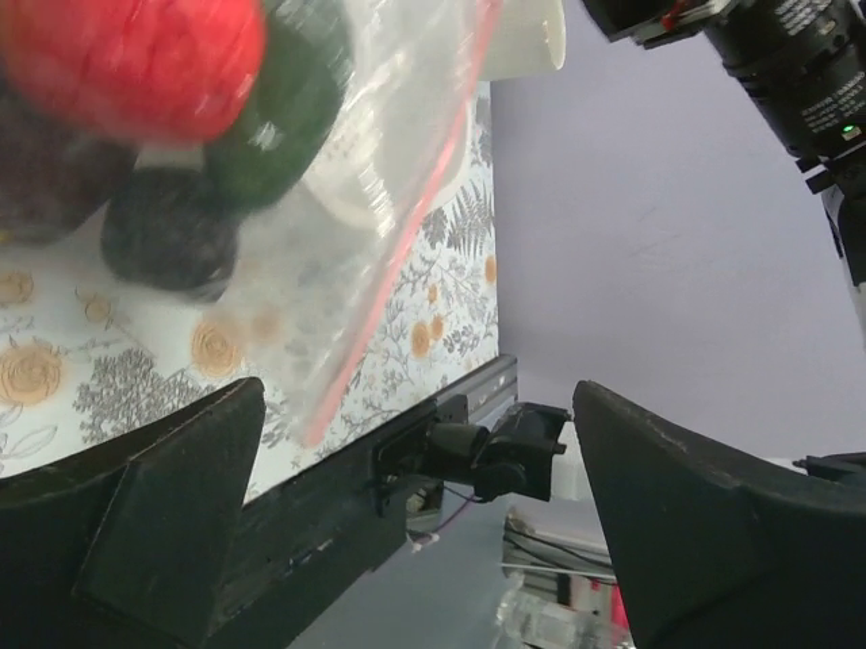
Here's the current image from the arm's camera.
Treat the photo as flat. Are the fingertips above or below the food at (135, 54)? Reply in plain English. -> In the photo, the fingertips are below the food at (135, 54).
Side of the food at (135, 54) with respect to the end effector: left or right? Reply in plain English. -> Left, judging by the image.
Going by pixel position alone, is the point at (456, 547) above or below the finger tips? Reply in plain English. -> The point at (456, 547) appears below the finger tips in the picture.
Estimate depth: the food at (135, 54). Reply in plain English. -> The depth is 142mm.
